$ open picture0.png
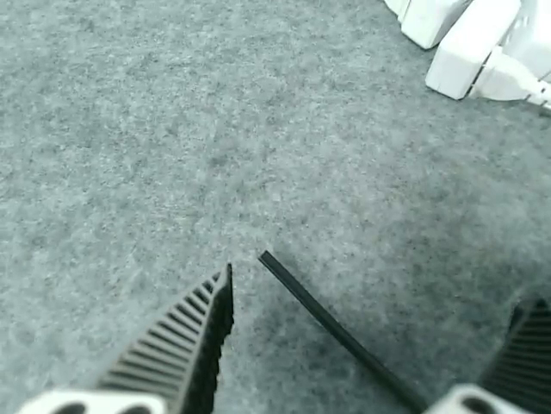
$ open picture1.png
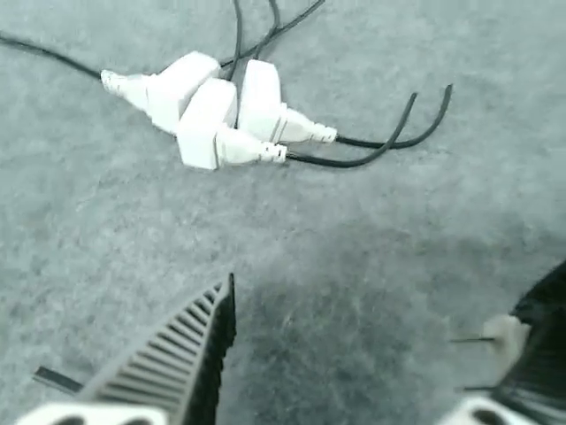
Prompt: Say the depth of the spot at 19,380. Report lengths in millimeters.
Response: Approximately 146 millimetres

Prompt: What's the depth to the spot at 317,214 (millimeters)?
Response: Approximately 178 millimetres

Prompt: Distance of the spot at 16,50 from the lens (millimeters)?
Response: Approximately 189 millimetres

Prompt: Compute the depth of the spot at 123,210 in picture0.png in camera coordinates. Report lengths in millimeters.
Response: Approximately 153 millimetres

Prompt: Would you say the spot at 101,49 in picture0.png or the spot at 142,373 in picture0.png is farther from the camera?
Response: The spot at 101,49 in picture0.png

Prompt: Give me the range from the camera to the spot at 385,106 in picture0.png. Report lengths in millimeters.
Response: Approximately 164 millimetres

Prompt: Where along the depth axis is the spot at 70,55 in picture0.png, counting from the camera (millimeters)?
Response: Approximately 172 millimetres

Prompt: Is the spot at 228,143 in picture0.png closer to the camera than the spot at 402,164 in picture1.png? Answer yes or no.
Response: Yes

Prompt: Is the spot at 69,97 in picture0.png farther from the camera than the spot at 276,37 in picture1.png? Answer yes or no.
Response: No

